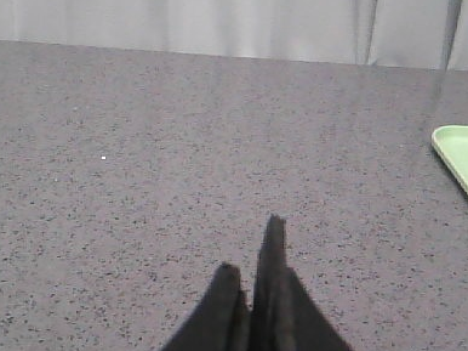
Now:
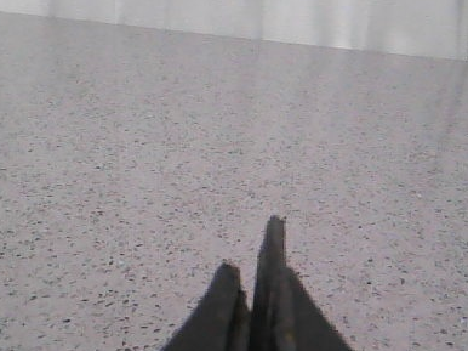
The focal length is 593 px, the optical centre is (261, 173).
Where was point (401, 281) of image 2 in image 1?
out of view
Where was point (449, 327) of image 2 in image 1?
out of view
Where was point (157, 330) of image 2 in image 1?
out of view
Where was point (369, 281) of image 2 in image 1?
out of view
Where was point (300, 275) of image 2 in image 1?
out of view
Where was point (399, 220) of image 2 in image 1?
hidden
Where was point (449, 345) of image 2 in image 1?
out of view
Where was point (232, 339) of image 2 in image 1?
on the gripper
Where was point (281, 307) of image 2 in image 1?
on the gripper
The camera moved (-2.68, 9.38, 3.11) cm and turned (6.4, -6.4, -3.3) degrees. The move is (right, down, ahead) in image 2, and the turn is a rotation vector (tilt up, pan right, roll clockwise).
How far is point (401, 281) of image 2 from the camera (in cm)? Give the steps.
In image 1: out of view, so can't triangulate
Estimated depth: about 28.1 cm
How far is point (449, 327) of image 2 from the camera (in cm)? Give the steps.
In image 1: out of view, so can't triangulate
Estimated depth: about 25.2 cm
